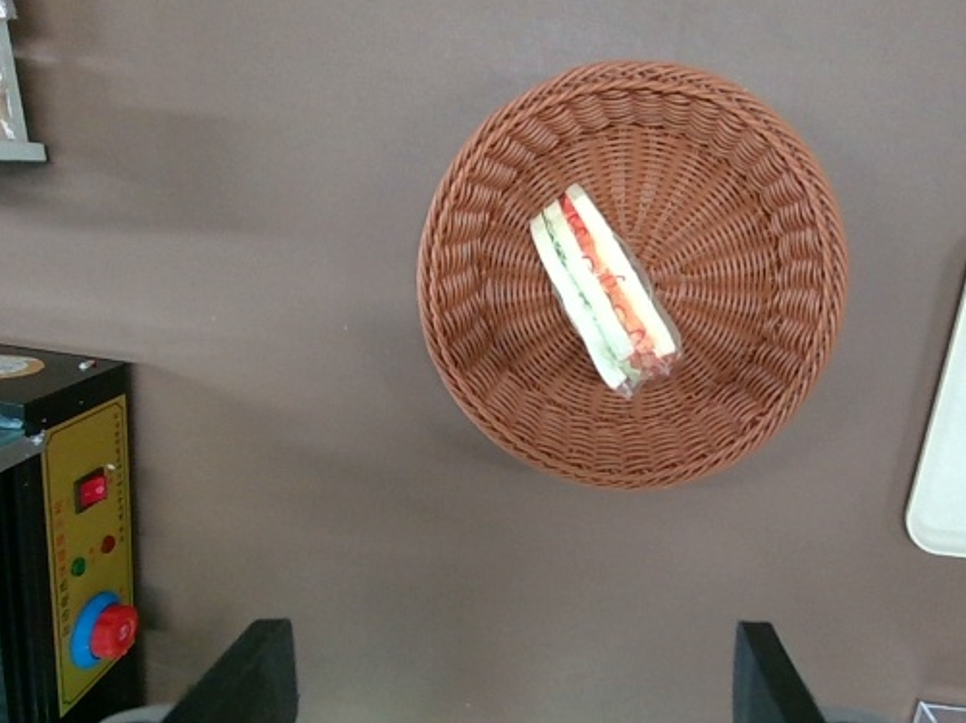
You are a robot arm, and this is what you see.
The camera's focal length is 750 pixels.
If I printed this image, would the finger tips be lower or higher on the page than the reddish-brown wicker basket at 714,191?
The finger tips are lower in the image.

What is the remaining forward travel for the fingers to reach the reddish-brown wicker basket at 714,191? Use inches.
Moving straight along its axis, the tool tip reaches the level of the reddish-brown wicker basket at 714,191 after 15.5 in.

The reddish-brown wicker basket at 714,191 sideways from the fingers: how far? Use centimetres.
Measured sideways from the fingers, the position of the reddish-brown wicker basket at 714,191 is 11.3 cm right.

